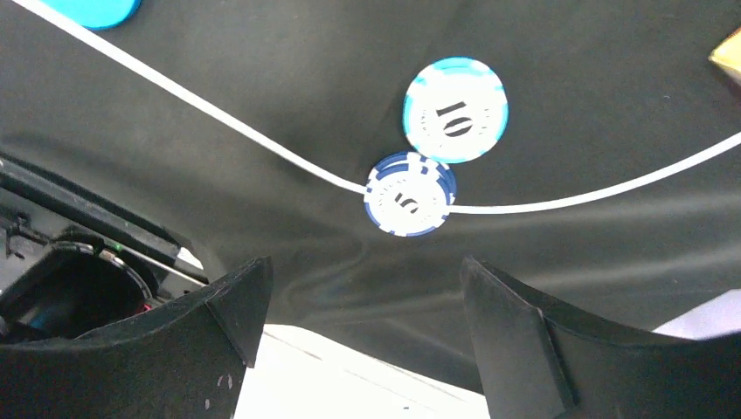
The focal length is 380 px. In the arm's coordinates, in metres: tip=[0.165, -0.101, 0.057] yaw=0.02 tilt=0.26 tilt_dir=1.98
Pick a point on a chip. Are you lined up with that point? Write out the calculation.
Chip: at (456, 106)
Spot straight below the gripper: (374, 206)
Offset right in the image ≈ 0.032 m
Offset up in the image ≈ 0.049 m
Image right, in the arm's axes = (cos(yaw), sin(yaw)) = (cos(0.02), sin(0.02)) = (1.000, 0.020)
Image up, in the arm's axes = (-sin(yaw), cos(yaw)) = (-0.020, 1.000)
Move = offset right · image right + offset up · image up = 0.032 · (1.000, 0.020) + 0.049 · (-0.020, 1.000) = (0.031, 0.050) m
Goal = tip + move = (0.165, -0.101) + (0.031, 0.050) = (0.196, -0.051) m
Length of the move = √(0.031² + 0.050²) = 0.059 m
Lined up (within 0.02 m)? 0.059 ≥ 0.02, so no
